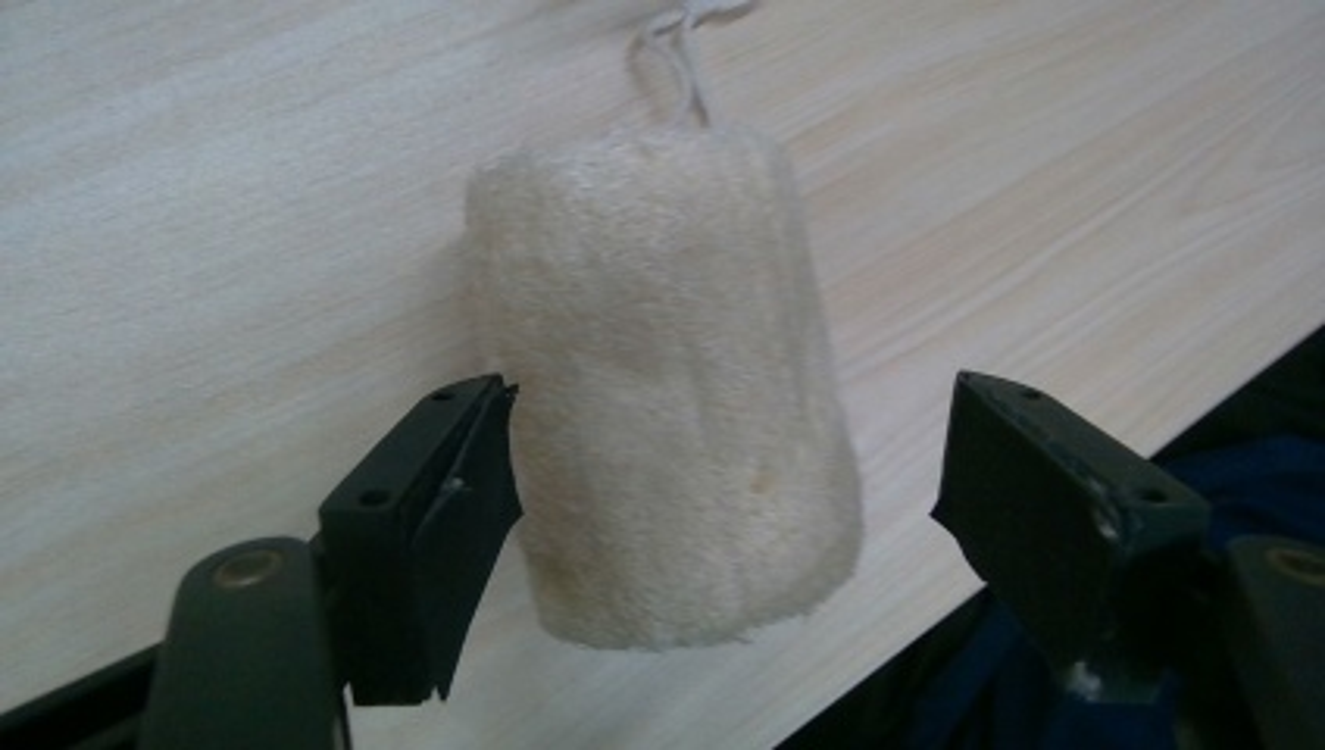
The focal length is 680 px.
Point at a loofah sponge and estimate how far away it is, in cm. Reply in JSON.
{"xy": [673, 392], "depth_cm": 9.9}
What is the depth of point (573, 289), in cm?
9.5
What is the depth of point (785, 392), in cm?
10.4
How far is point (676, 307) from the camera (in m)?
0.097
